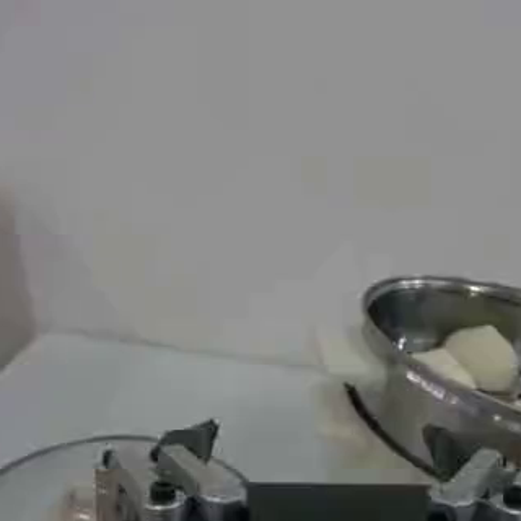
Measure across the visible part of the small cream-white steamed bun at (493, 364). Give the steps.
Physical span ≈ 6.9 cm
Endpoints: (464, 330), (512, 387)
Span in pixels = √((512 − 464)² + (387 − 330)²) = 75 px
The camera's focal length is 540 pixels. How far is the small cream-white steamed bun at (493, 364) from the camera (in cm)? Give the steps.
Depth = focal length × physical span ÷ span in pixels = 540 × 6.9 ÷ 75 = 49.7 cm
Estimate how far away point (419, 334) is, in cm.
55.6
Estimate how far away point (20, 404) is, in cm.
61.8
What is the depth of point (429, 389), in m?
0.357
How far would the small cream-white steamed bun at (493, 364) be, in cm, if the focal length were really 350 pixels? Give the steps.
Depth = focal length × physical span ÷ span in pixels = 350 × 6.9 ÷ 75 = 32.2 cm
